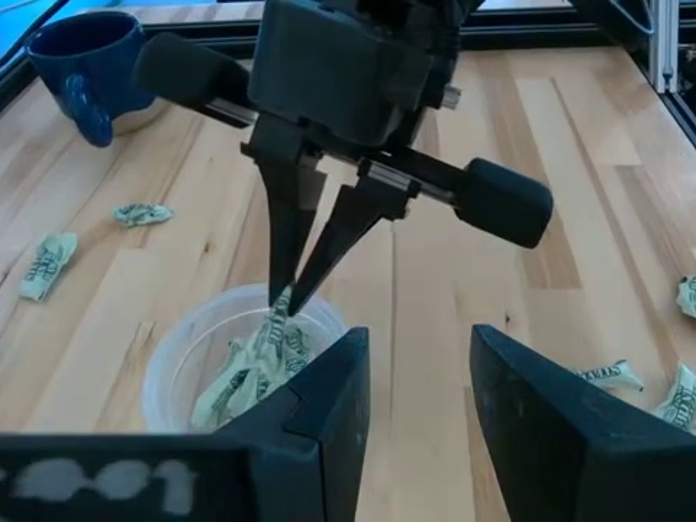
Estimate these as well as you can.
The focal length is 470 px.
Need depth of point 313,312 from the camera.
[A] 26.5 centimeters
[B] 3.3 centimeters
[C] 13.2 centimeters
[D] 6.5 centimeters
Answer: A
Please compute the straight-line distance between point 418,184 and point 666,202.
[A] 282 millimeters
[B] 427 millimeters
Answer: A
